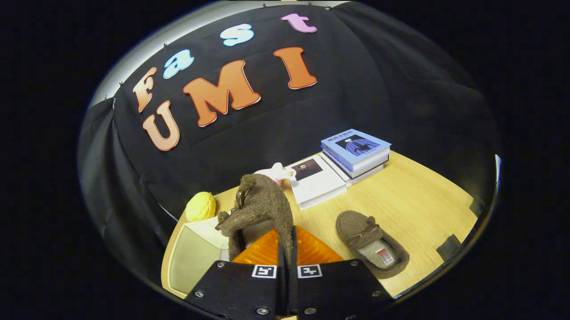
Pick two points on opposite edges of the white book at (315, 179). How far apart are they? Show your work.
Actual span: about 16.5 cm
Edge pixels: (291, 189), (335, 172)
Span in pixels = sqrt((335 - 291)^2 + (189 - 172)^2) = 47 px
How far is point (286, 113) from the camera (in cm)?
70.5
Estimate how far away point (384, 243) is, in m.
0.20
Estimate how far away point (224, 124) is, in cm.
67.0
